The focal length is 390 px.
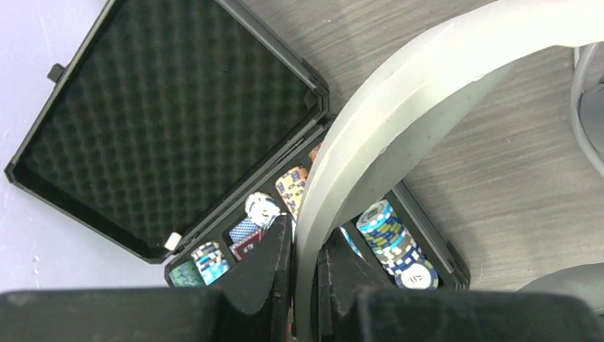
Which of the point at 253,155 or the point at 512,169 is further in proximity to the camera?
the point at 253,155

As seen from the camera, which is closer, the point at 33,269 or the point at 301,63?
the point at 301,63

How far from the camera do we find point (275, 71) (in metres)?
0.38

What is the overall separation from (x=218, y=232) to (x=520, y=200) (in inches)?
12.88

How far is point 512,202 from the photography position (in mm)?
357

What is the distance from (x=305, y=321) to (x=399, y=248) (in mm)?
251

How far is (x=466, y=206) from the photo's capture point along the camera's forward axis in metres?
0.38

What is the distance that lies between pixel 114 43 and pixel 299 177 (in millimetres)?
218

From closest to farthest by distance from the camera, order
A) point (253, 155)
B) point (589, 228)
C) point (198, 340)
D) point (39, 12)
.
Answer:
point (198, 340) < point (589, 228) < point (253, 155) < point (39, 12)

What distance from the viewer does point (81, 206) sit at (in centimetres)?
49.2

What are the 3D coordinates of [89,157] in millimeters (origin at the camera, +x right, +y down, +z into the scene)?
(-246, -16, 455)

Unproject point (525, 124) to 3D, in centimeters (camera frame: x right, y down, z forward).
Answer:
(20.3, -4.2, 34.9)

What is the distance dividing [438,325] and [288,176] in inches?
14.50

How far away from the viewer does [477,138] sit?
370 mm

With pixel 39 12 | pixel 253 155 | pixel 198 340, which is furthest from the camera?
pixel 39 12

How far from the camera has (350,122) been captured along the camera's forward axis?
4.20 inches

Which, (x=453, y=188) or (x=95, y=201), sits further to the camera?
(x=95, y=201)

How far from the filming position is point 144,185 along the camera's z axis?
477mm

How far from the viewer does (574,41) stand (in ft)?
0.28

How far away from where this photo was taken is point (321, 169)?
10.9cm

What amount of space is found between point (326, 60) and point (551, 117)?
9.16 inches

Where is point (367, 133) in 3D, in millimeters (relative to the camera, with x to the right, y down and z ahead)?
(17, -9, 99)
